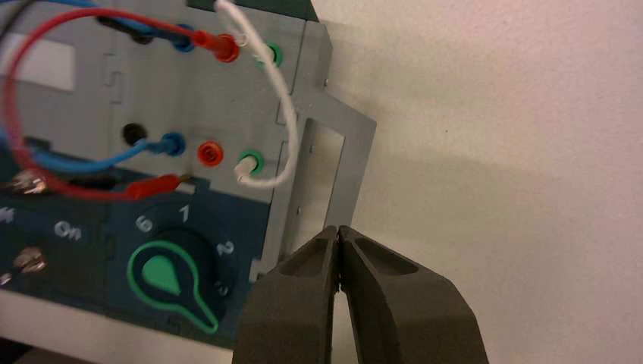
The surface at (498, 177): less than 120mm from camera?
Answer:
no
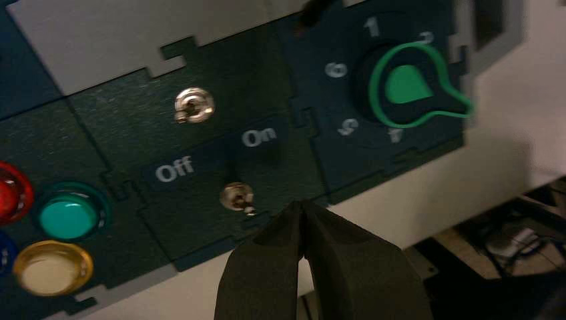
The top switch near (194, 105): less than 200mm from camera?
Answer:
yes
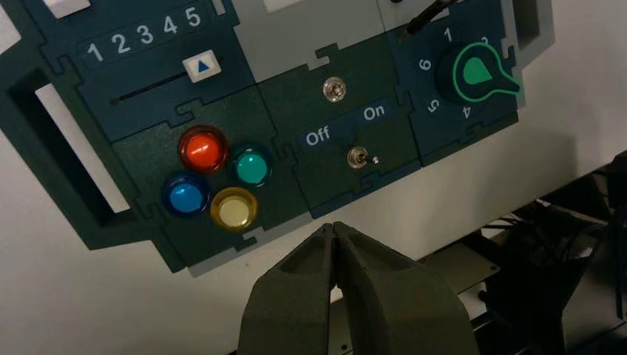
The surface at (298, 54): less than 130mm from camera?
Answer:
no
